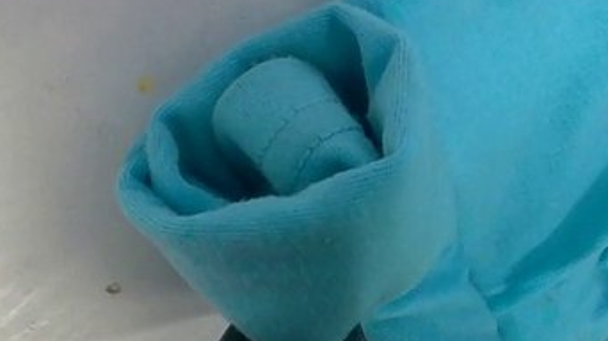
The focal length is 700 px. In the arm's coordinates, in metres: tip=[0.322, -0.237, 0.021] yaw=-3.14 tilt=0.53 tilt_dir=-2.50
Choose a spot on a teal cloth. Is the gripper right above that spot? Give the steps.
Teal cloth: at (598, 118)
Spot straight below the gripper: (290, 296)
Offset right in the image ≈ 0.076 m
Offset up in the image ≈ 0.031 m
Image right, in the arm's axes = (cos(yaw), sin(yaw)) = (cos(-3.14), sin(-3.14)) = (-1.000, -0.002)
Image up, in the arm's axes = (-sin(yaw), cos(yaw)) = (0.002, -1.000)
Move = offset right · image right + offset up · image up = 0.076 · (-1.000, -0.002) + 0.031 · (0.002, -1.000) = (-0.076, -0.031) m
Goal = tip + move = (0.322, -0.237) + (-0.076, -0.031) = (0.246, -0.268) m
Length of the move = √((-0.076)² + (-0.031)²) = 0.082 m
Lined up (within 0.02 m)? 0.082 ≥ 0.02, so no
